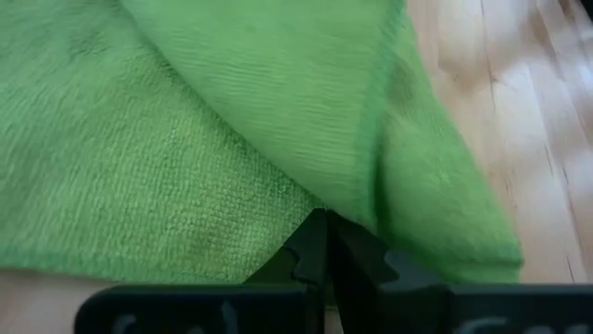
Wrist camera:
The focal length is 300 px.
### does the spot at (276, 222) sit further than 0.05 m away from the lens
yes

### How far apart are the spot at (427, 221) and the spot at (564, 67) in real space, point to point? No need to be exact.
Measured point to point, the spot at (427, 221) and the spot at (564, 67) are 0.29 m apart.

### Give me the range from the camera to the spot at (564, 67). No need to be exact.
Relative to the camera, the spot at (564, 67) sits at a depth of 0.27 m.

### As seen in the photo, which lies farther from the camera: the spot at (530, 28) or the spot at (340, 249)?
Comparing the spot at (530, 28) with the spot at (340, 249), the object at greater depth is the spot at (530, 28).

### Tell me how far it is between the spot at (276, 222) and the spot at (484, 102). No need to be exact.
The spot at (276, 222) and the spot at (484, 102) sit about 0.17 m from each other.

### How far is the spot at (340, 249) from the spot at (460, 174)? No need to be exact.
The actual distance between the spot at (340, 249) and the spot at (460, 174) is close to 0.05 m.

